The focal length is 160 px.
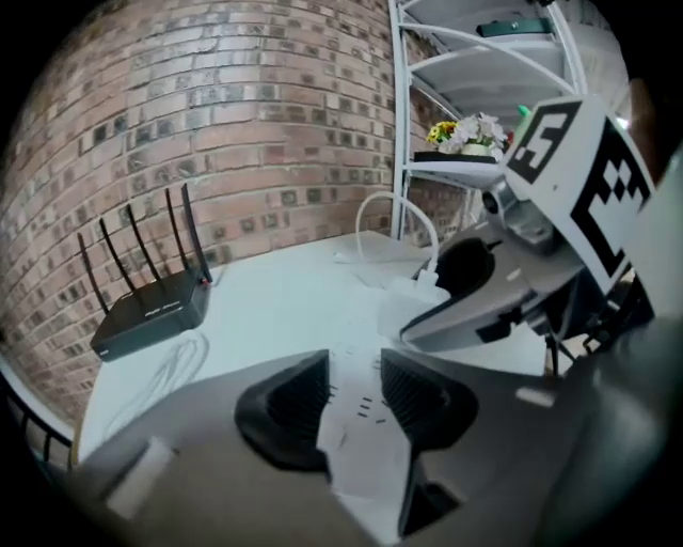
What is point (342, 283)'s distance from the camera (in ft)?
0.99

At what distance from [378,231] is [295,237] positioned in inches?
13.95

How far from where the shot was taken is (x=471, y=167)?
1.118 ft

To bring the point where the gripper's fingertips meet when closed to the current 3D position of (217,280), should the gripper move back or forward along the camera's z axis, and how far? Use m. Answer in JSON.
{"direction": "forward", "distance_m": 0.205}

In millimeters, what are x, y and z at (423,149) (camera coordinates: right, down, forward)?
(365, -578, 604)

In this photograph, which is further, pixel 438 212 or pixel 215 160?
pixel 438 212

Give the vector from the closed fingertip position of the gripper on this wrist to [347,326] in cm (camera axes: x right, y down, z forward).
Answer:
(-0.6, 2.0, 9.7)

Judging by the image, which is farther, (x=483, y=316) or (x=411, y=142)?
(x=411, y=142)

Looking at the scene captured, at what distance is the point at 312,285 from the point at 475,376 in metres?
0.27

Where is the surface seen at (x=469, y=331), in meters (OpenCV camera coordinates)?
(0.075, 0.037, 0.080)

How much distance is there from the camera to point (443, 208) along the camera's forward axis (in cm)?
88.9

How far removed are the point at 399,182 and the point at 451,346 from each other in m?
0.60

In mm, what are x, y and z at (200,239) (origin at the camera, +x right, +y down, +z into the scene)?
(-377, -82, 328)

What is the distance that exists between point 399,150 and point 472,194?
0.96 m

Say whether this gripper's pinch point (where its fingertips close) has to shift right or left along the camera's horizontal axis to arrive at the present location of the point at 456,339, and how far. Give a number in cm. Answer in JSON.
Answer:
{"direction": "right", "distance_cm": 6.4}

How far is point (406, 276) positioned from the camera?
12.59 inches

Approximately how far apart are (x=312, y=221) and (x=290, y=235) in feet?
0.27

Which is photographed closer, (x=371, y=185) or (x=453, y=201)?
(x=371, y=185)

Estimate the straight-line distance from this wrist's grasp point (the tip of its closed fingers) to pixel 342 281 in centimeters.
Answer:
20.3

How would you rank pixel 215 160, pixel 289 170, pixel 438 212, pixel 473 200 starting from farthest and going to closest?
pixel 473 200
pixel 438 212
pixel 289 170
pixel 215 160

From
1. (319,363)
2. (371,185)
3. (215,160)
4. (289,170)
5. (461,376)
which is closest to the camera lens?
(461,376)

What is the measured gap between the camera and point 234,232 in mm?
374

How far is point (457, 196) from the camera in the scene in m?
0.94

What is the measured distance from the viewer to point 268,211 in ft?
1.33

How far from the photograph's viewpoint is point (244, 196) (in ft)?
1.16

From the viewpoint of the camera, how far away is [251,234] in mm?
403

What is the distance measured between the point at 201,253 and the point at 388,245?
0.47m
